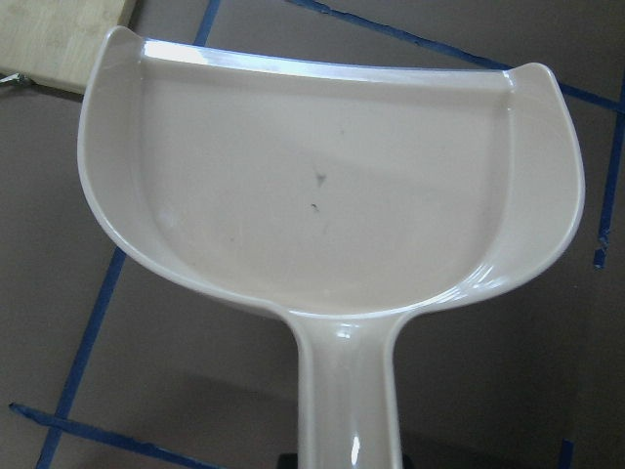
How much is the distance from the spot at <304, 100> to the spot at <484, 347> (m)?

0.260 m.

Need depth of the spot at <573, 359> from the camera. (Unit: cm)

38.6 cm.

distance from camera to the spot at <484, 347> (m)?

0.382 m.

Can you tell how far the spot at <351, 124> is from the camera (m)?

0.247 m.

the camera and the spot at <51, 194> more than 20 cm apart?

Yep.

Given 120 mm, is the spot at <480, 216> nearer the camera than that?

Nope.

